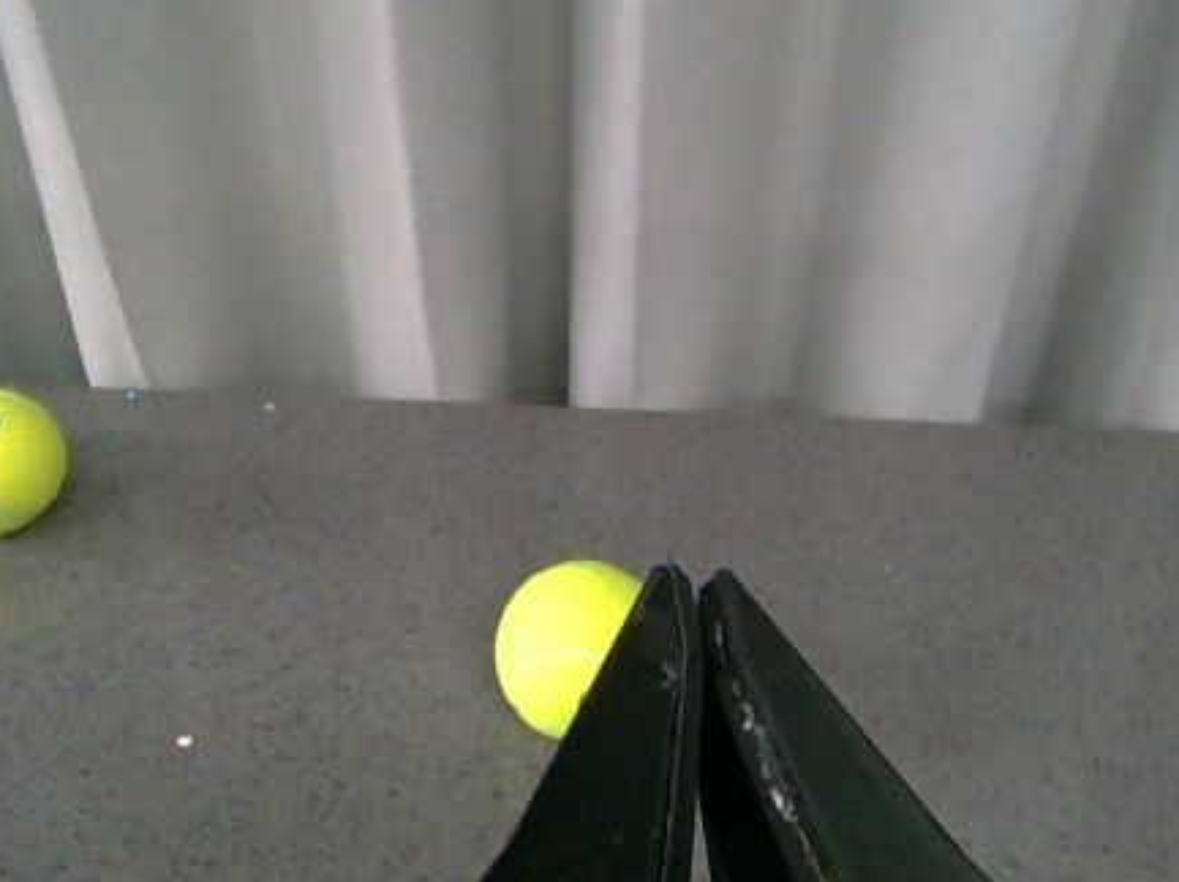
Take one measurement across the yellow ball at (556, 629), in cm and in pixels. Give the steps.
True span ≈ 6.2 cm
Endpoints: (515, 712), (591, 561)
Span in the image = √((591 - 515)² + (712 - 561)²) = 169 px
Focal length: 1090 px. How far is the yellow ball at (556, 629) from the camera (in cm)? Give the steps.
Distance from the camera = focal length · true span / span in the image = 1090 · 6.2 / 169 = 40.0 cm
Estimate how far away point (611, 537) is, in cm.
52.5
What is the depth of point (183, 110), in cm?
55.0
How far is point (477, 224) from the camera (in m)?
0.571
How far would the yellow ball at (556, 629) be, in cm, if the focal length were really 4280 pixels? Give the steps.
Distance from the camera = focal length · true span / span in the image = 4280 · 6.2 / 169 = 157.0 cm
